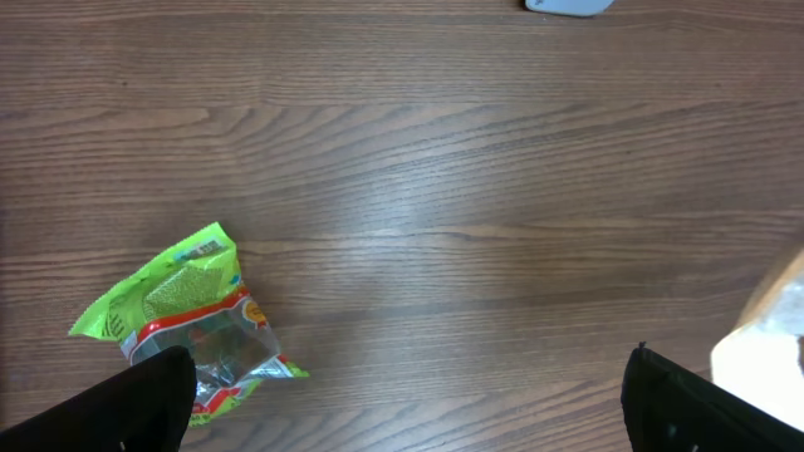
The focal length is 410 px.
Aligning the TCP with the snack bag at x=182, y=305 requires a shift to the left.
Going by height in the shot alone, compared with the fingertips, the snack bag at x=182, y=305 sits higher.
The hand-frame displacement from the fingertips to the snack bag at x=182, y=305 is 16.8 cm left, 11.7 cm down and 17.9 cm forward.
